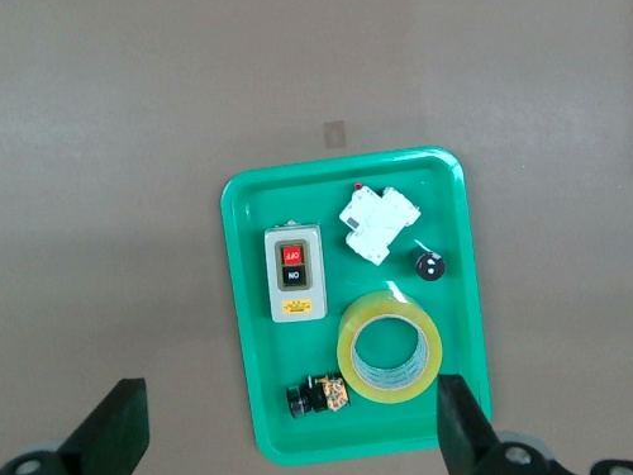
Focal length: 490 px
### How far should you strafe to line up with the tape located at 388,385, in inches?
right: 3.0 in

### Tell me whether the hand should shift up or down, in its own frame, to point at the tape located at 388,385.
down

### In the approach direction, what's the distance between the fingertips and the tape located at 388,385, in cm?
34.4 cm

